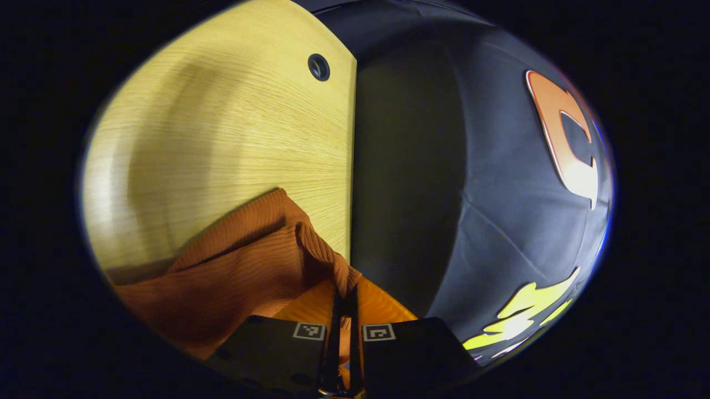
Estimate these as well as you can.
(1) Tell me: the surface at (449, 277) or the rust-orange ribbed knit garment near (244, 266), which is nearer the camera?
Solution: rust-orange ribbed knit garment near (244, 266)
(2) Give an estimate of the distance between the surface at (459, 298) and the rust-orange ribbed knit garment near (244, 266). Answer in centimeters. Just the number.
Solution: 33.2
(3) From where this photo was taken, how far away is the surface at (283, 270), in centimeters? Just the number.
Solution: 12.0
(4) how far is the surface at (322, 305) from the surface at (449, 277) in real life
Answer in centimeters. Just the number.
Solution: 24.2
